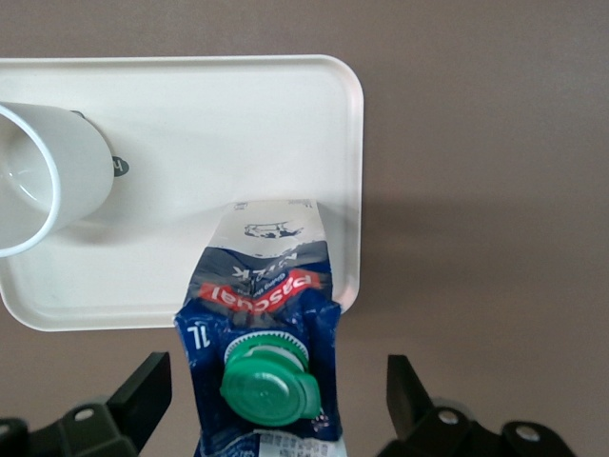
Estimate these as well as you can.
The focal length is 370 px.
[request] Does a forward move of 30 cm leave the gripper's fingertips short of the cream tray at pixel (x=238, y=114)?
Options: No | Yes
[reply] No
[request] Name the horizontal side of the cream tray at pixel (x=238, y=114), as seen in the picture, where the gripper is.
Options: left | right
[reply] right
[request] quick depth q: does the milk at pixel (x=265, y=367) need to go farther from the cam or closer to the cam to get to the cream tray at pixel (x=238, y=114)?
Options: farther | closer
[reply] farther
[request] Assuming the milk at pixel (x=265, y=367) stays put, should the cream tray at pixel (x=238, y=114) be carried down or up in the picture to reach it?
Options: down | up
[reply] down
